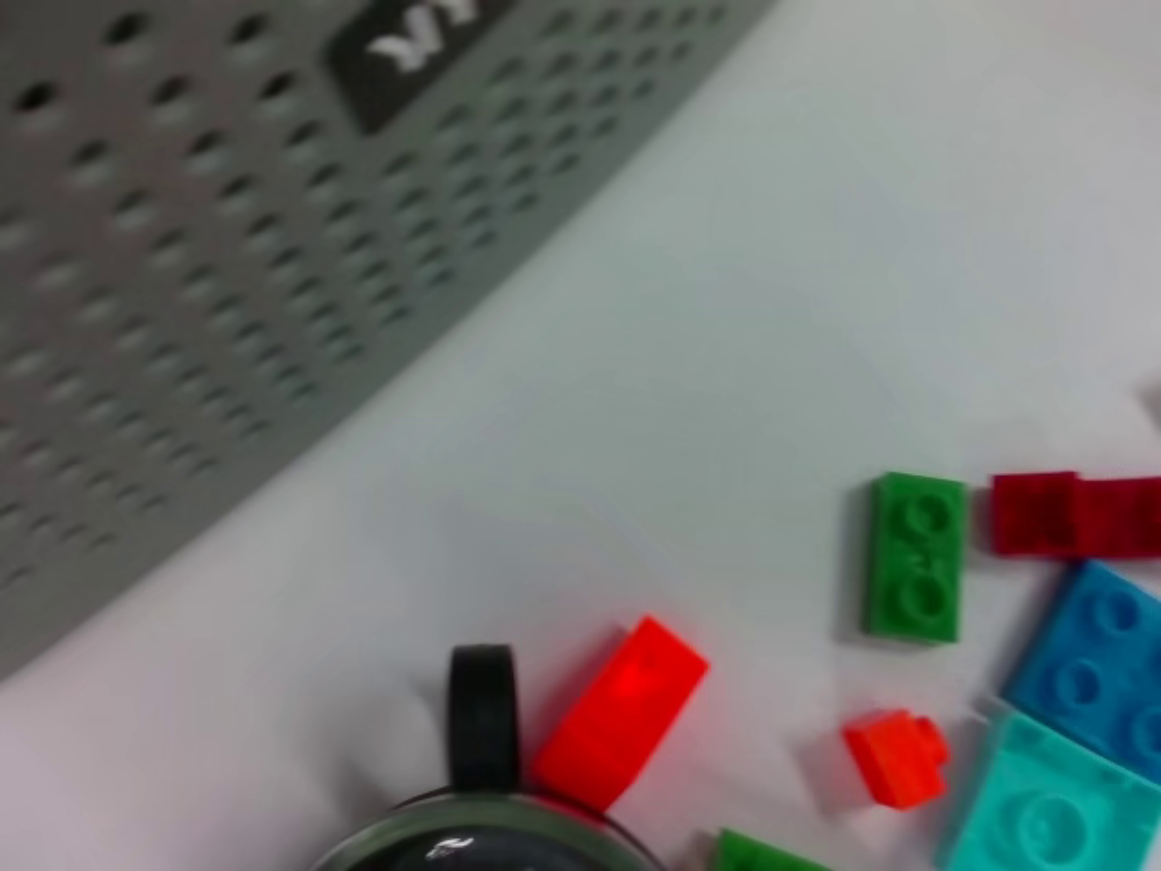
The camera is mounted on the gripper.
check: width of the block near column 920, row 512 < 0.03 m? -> Yes.
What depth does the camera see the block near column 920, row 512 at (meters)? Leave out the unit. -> 0.22
